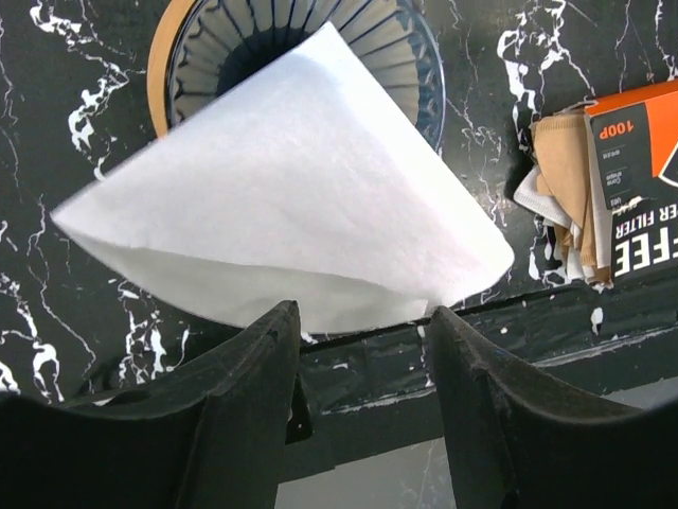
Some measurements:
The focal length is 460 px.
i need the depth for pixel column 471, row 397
8.8 centimeters
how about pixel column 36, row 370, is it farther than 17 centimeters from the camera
Yes
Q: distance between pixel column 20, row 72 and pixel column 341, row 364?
32.2 centimeters
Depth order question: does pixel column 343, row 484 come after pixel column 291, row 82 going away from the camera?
Yes
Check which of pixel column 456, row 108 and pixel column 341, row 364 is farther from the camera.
Pixel column 341, row 364
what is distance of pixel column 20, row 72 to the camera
32.8 centimeters
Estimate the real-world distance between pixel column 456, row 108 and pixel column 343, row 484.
35.5 centimeters
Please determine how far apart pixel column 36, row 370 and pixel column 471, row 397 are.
41.0 centimeters
